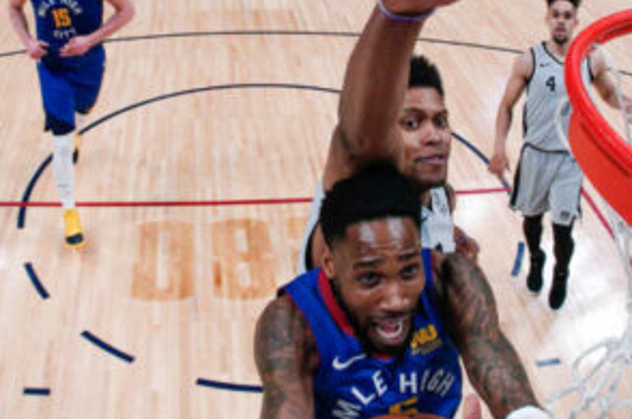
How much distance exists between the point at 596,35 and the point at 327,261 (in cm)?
149

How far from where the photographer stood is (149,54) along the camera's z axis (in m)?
8.13

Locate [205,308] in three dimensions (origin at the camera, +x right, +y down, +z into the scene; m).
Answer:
(-0.62, 0.56, 4.95)

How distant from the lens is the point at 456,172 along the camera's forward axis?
20.3ft

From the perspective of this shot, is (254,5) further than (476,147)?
Yes

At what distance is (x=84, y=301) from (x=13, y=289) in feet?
1.47

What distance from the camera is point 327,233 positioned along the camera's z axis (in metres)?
2.27

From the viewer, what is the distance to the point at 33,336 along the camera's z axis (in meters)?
4.77

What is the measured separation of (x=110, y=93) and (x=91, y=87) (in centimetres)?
195

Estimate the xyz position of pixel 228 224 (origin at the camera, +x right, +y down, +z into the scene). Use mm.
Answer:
(-557, 96, 5665)

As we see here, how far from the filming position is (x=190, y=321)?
4.86 metres

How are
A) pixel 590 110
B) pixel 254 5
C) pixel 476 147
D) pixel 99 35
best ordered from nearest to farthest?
pixel 590 110 → pixel 99 35 → pixel 476 147 → pixel 254 5

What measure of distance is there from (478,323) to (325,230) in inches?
19.1

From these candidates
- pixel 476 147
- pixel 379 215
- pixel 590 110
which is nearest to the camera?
pixel 379 215

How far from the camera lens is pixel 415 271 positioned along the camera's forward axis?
2174 mm

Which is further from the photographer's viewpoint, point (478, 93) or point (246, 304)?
point (478, 93)

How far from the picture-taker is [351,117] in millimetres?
2386

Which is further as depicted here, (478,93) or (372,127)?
(478,93)

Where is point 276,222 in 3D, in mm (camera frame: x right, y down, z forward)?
(-253, 83, 5681)

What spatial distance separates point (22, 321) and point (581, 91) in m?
3.37

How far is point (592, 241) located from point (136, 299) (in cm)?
283

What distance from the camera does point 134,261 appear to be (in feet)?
17.5

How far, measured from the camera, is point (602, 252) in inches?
211
